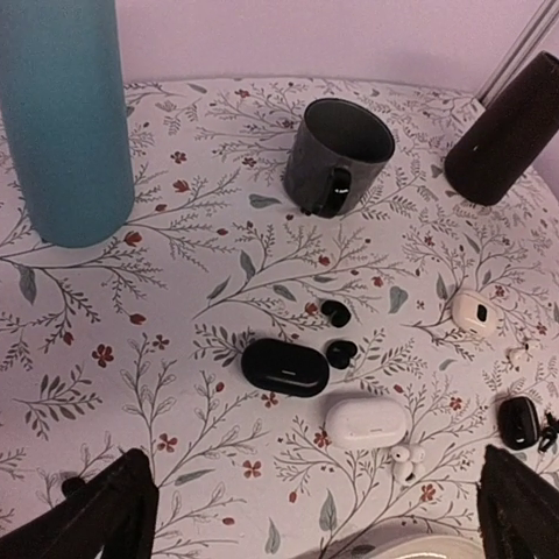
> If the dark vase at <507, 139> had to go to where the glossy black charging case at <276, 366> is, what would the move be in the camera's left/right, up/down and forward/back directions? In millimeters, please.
left 255 millimeters / down 226 millimeters / back 138 millimeters
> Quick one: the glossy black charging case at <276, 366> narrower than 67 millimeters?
yes
